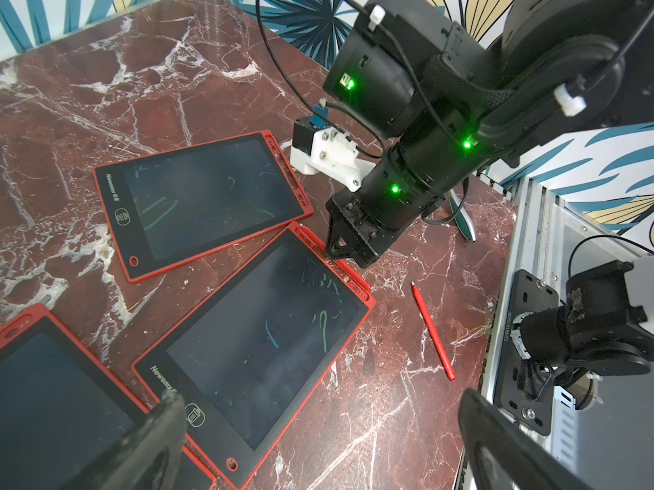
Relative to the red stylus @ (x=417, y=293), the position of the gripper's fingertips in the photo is lower.
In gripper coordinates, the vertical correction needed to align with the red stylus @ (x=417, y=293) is 13.0 centimeters down.
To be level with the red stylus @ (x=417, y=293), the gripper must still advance 23.6 centimeters.
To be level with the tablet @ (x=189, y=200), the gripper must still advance 25.9 centimeters.
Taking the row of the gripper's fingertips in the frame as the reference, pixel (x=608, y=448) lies below it.
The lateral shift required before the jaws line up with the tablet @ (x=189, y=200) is 16.0 centimeters left.
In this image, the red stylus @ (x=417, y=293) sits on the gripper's right.
